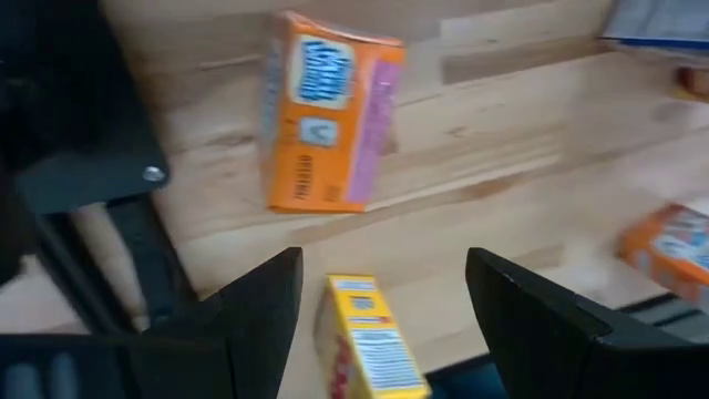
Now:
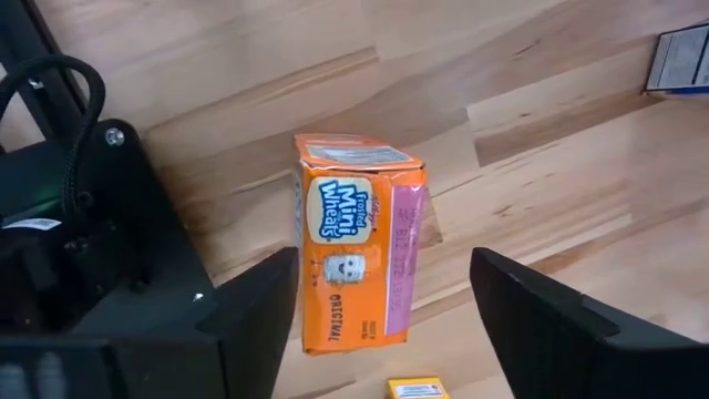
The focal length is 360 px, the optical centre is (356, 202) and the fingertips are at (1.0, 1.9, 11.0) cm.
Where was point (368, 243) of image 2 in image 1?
[343, 111]
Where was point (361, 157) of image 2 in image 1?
[346, 30]
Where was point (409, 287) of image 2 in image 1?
[373, 161]
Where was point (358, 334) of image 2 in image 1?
[322, 196]
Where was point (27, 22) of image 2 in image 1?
out of view
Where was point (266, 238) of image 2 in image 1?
[227, 123]
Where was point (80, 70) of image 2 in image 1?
out of view
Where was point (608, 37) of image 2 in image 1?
out of view
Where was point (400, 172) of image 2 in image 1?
[382, 46]
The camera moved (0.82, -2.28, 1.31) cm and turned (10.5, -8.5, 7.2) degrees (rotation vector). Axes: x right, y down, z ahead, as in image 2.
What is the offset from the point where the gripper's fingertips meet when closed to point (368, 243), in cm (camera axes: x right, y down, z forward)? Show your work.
Same point in image 1: (343, 111)
Lens distortion: small
Without the rotation = (343, 111) rotated by (-10.5, 8.5, -7.2) degrees = (389, 178)
Disparity in y = 178 − 243 = -65 px
Pixels from centre = 178 − 202 = -24 px
Depth = (focal length × move down − pixels from centre × move ahead) ÷ disparity = (360 × (-2.28) − (-24) × 1.31) ÷ (-65) = (-820.8 − (-31.44)) ÷ (-65) = -789.36 ÷ (-65) = 12.1 cm
Right of the camera = (x − centre x) × depth ÷ focal length = (368 − 356) × 12.1 ÷ 360 = 0.4 cm
Down from the camera = (y − centre y) × depth ÷ focal length = (243 − 202) × 12.1 ÷ 360 = 1.4 cm
From the fingertips = (right, down, depth) − fingertips = (0.4, 1.4, 12.1) − (1.0, 1.9, 11.0) = (-0.6, -0.5, 1.1) cm
Would closing now pinch that exact spot? maybe
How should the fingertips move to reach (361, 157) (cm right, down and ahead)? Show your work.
Same point in image 1: (346, 30)
Lens distortion: small
Without the rotation = (346, 30) rotated by (-10.5, 8.5, -7.2) degrees = (382, 104)
Disparity in y = 104 − 157 = -53 px
Pixels from centre = 104 − 202 = -98 px
Depth = (focal length × move down − pixels from centre × move ahead) ÷ disparity = (360 × (-2.28) − (-98) × 1.31) ÷ (-53) = (-820.8 − (-128.38)) ÷ (-53) = -692.42 ÷ (-53) = 13.1 cm
Right of the camera = (x − centre x) × depth ÷ focal length = (361 − 356) × 13.1 ÷ 360 = 0.2 cm
Down from the camera = (y − centre y) × depth ÷ focal length = (157 − 202) × 13.1 ÷ 360 = -1.6 cm
From the fingertips = (right, down, depth) − fingertips = (0.2, -1.6, 13.1) − (1.0, 1.9, 11.0) = (-0.8, -3.5, 2.1) cm
Would closing now pinch that exact spot? no
